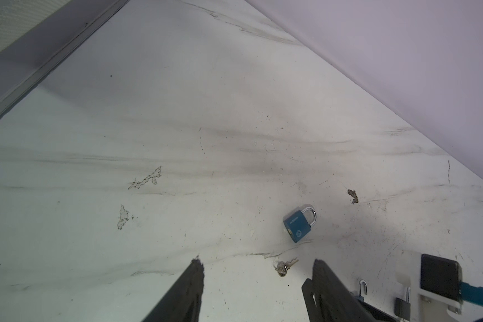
1. Turn this photo 90° to the right: does the key near (284, 266) end up above or below the small dark padlock near (401, 306)?
above
2. Would a robot that believes the small dark padlock near (401, 306) is further left than the key near (284, 266) in this view be mistaken?
yes
